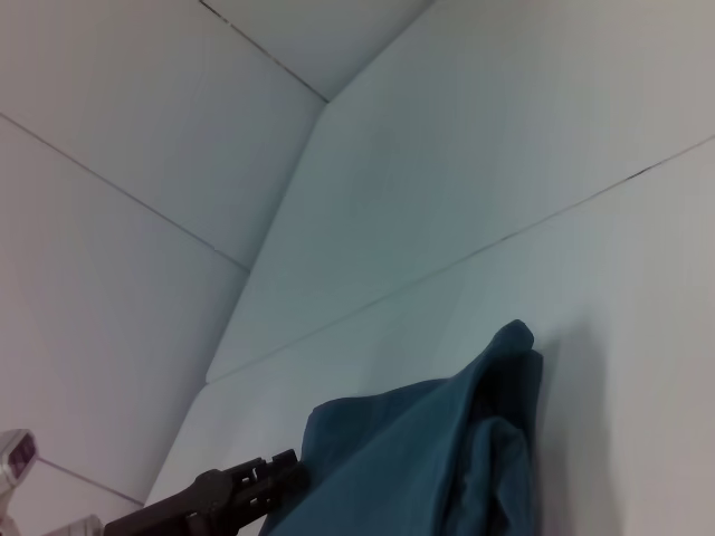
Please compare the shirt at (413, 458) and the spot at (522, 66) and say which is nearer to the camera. shirt at (413, 458)
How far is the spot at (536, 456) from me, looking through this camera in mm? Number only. 372
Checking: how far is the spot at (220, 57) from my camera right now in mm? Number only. 1181
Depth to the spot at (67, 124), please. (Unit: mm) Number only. 991
